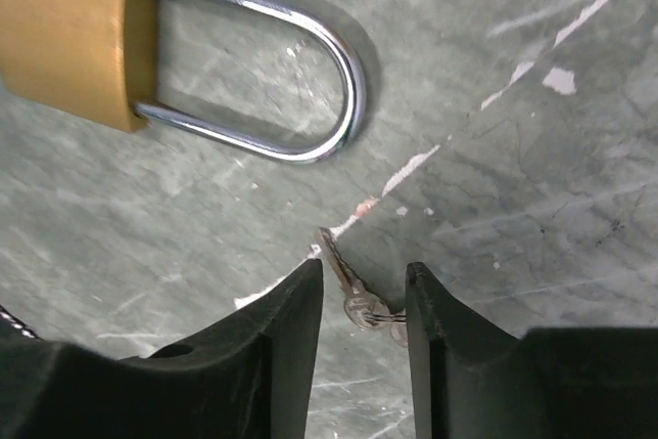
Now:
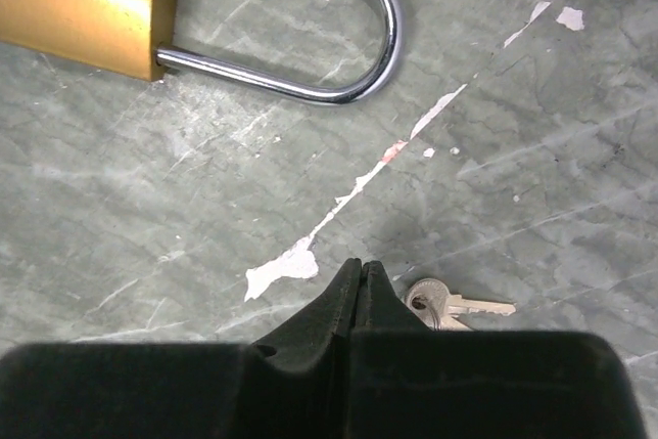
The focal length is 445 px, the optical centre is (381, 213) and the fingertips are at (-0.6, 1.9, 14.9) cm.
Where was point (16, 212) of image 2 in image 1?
[50, 226]
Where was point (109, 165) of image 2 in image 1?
[115, 195]
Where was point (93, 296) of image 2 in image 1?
[112, 301]
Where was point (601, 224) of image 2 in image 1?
[595, 302]
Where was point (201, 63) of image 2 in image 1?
[174, 118]
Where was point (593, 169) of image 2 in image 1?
[586, 244]
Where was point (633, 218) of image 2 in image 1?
[635, 300]
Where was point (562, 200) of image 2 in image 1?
[549, 272]
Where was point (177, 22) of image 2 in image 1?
[159, 72]
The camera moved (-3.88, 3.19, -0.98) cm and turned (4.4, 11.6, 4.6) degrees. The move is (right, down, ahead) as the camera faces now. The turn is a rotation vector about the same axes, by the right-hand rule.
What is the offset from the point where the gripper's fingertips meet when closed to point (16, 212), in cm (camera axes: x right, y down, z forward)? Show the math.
Match in image 1: (50, 226)
Lens distortion: small
Corrected for the turn = (50, 226) rotated by (-4.4, -11.6, -4.6) degrees = (-117, 303)
Shift in x = -117 - 16 = -133 px
Pixels from centre = -117 - 381 = -498 px
Depth = (focal length × move right - pixels from centre × move ahead) / shift = (445 × (-3.88) - (-498) × (-0.98)) / (-133) = (-1726.6 - 488.04) / (-133) = -2214.64 / (-133) = 16.7 cm
Right of the camera ≈ -13.9 cm
Down from the camera ≈ -0.1 cm
From the fingertips = (right, down, depth) - fingertips = (-13.9, -0.1, 16.7) - (-0.6, 1.9, 14.9) = (-13.3, -2.0, 1.8) cm
Is that point where the fingertips would close? no
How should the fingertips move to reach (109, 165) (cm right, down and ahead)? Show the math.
Match in image 1: (115, 195)
Lens distortion: small
Corrected for the turn = (115, 195) rotated by (-4.4, -11.6, -4.6) degrees = (-26, 258)
Shift in x = -26 - 109 = -135 px
Pixels from centre = -26 - 381 = -407 px
Depth = (focal length × move right - pixels from centre × move ahead) / shift = (445 × (-3.88) - (-407) × (-0.98)) / (-135) = (-1726.6 - 398.86) / (-135) = -2125.46 / (-135) = 15.7 cm
Right of the camera = (x - centre x) × depth / focal length = (109 - 381) × 15.7 / 445 = -9.6 cm
Down from the camera = (y - centre y) × depth / focal length = (165 - 213) × 15.7 / 445 = -1.7 cm
From the fingertips = (right, down, depth) - fingertips = (-9.6, -1.7, 15.7) - (-0.6, 1.9, 14.9) = (-9.0, -3.6, 0.8) cm
Is that point where the fingertips would close? no
